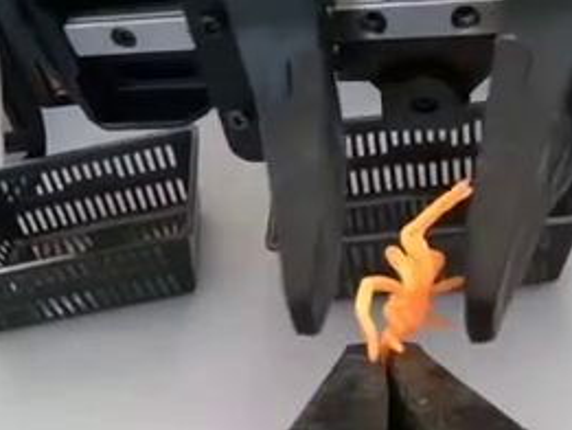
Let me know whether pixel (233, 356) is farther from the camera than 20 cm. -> yes
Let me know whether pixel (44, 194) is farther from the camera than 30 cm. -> yes
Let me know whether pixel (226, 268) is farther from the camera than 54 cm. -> no
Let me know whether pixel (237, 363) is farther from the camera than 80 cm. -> no
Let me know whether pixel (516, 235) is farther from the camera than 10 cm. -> yes
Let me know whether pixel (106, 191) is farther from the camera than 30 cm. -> yes
